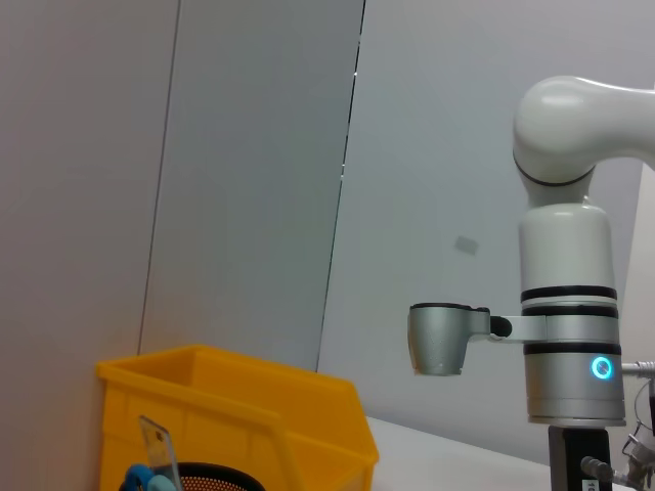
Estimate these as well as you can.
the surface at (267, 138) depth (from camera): 73.9 centimeters
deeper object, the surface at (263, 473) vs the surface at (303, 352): The surface at (303, 352)
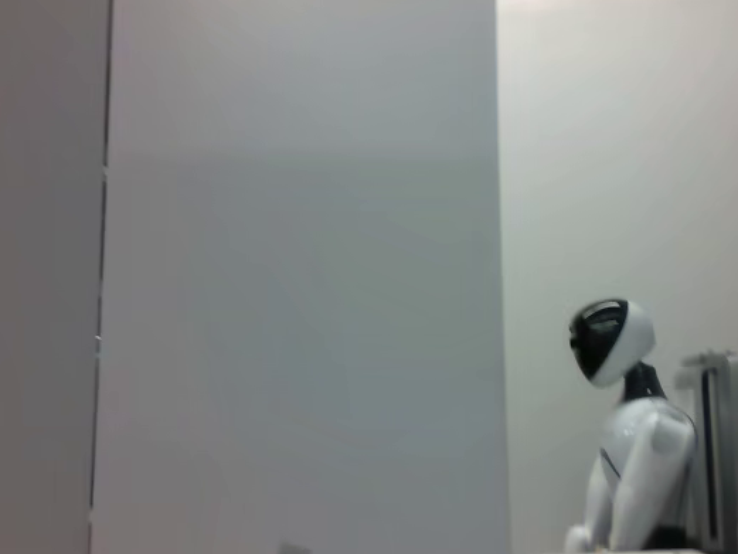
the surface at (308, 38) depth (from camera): 89.1 centimeters
